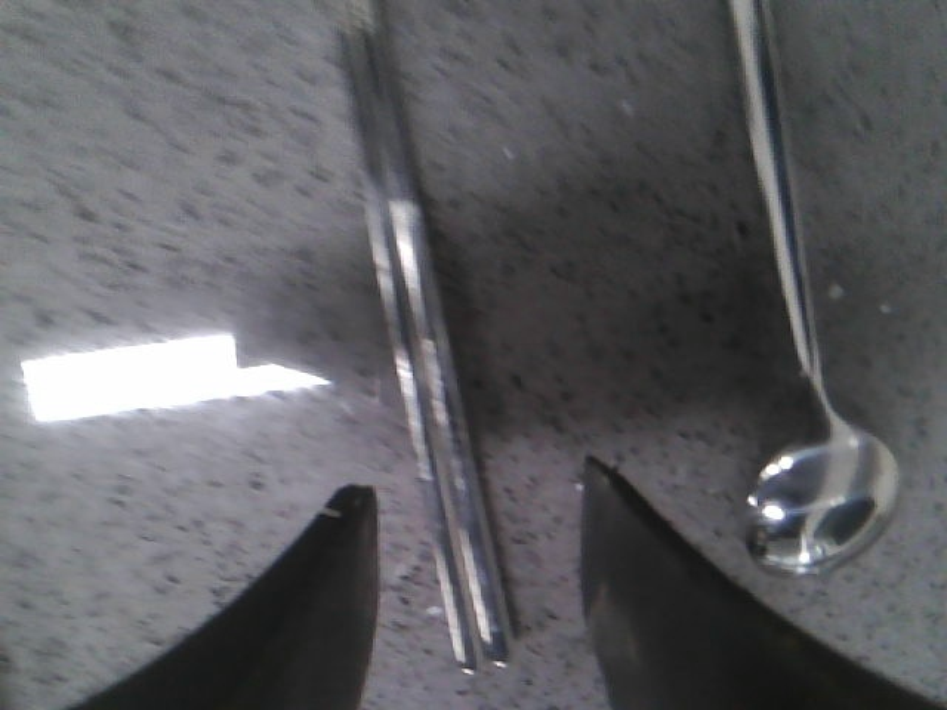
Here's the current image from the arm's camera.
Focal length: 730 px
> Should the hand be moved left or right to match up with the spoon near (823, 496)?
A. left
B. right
B.
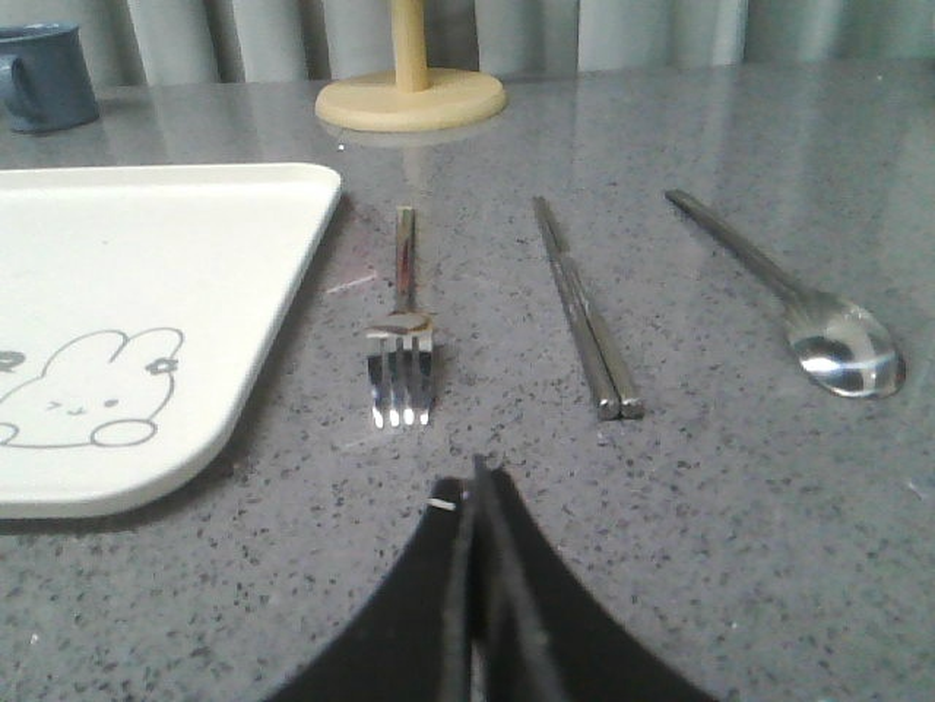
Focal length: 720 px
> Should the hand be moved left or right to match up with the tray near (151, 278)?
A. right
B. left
B.
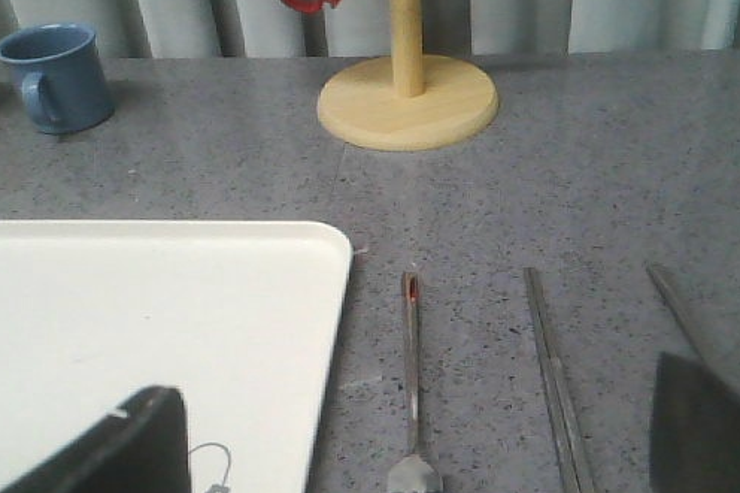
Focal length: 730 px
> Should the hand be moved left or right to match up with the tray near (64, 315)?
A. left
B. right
A.
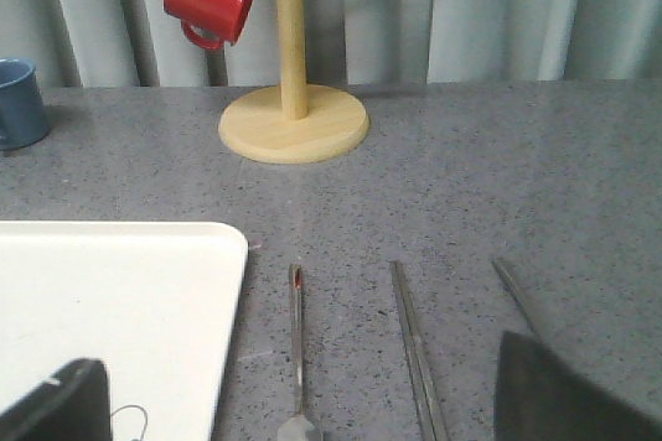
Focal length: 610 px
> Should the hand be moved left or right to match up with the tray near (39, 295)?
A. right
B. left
B.
